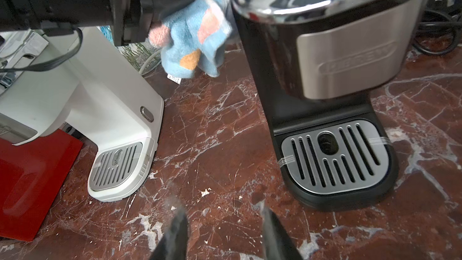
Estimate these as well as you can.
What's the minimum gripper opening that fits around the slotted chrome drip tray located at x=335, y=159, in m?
To fit around the slotted chrome drip tray located at x=335, y=159, the fingers should spread 0.068 meters.
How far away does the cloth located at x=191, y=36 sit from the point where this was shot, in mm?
The distance from the camera to the cloth located at x=191, y=36 is 188 millimeters.
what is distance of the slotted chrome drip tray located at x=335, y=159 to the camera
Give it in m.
Seen from the camera, the slotted chrome drip tray located at x=335, y=159 lies at a depth of 0.231 meters.
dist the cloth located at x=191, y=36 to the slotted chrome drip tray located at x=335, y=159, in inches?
As the crow flies, the cloth located at x=191, y=36 to the slotted chrome drip tray located at x=335, y=159 is 7.6 inches.
